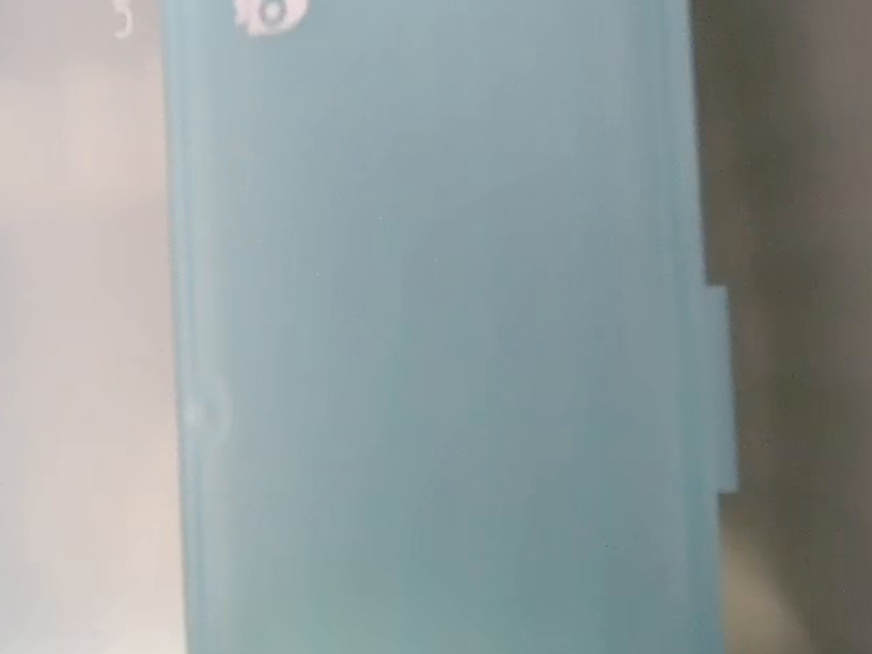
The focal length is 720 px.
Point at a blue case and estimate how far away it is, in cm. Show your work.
Position in the image: (431, 284)
Endpoints: (176, 325), (726, 303)
Size in the image = √((726 - 176)² + (325 - 303)²) = 550 px
Actual size ≈ 7.6 cm
Distance = focal length × actual size / size in the image = 720 × 7.6 / 550 = 9.9 cm
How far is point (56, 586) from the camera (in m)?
0.124
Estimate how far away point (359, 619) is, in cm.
9.7
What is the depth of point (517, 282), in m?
0.097
